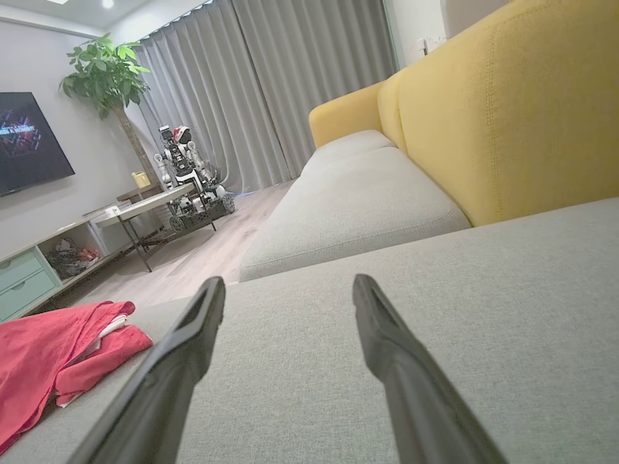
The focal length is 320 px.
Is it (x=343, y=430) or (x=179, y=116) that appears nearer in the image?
(x=343, y=430)

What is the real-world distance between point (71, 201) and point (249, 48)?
2.100m

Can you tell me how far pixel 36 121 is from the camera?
2.032 metres

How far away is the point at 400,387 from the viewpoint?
0.238 feet

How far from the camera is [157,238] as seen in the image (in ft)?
8.586

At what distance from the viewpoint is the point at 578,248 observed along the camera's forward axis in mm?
362

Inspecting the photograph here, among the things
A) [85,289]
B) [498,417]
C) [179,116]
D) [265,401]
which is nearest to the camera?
[498,417]

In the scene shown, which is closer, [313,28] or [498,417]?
[498,417]

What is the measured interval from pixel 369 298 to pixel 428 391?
0.032 m

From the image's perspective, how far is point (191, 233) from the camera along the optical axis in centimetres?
266.5

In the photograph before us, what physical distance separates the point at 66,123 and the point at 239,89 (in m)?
1.566

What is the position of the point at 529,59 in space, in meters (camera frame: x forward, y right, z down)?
(0.487, 0.327, -0.257)

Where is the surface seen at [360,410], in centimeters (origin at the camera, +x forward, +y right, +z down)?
(26.0, 4.1, 14.4)

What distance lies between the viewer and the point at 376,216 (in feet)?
2.343

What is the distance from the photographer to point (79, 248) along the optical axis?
7.259 ft

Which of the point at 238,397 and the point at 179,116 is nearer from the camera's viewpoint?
the point at 238,397

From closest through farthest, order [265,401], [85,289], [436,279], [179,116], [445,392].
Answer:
[445,392], [265,401], [436,279], [85,289], [179,116]

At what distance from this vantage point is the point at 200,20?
2.933 meters

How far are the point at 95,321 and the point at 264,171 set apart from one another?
3.090m

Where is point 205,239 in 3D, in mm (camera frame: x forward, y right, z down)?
(2358, -786, 57)

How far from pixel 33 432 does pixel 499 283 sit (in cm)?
58.5

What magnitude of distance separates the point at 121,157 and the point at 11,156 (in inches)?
37.69

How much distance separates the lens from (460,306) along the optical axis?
33.0 centimetres
